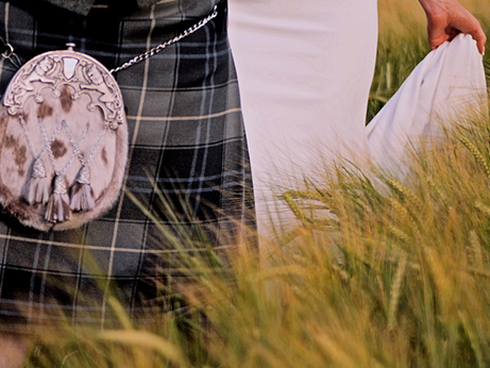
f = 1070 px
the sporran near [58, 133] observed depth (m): 1.29
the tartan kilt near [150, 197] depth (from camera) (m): 1.37
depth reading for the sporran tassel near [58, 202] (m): 1.29
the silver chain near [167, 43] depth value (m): 1.35
